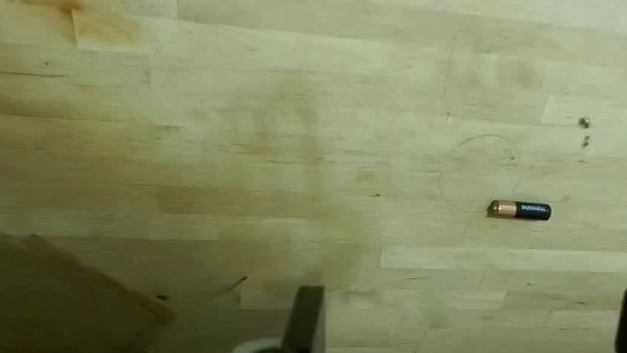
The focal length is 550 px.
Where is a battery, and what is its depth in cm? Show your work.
Location: (520, 210)
Edges: (486, 209), (551, 212)
Size in pixels = sqrt((551 - 486)^2 + (212 - 209)^2) = 65 px
True size ≈ 5.5 cm
Depth = focal length * true size / size in pixels = 550 * 5.5 / 65 = 46.5 cm
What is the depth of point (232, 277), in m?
0.46
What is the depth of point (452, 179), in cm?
43.7
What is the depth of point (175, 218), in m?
0.42
